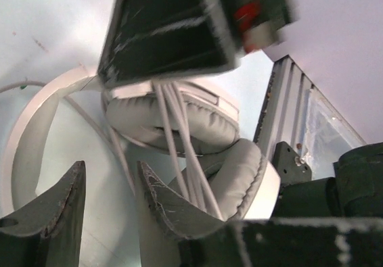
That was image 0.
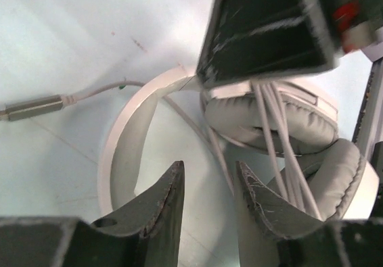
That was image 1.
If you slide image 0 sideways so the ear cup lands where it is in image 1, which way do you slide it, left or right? right
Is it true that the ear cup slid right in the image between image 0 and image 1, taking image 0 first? yes
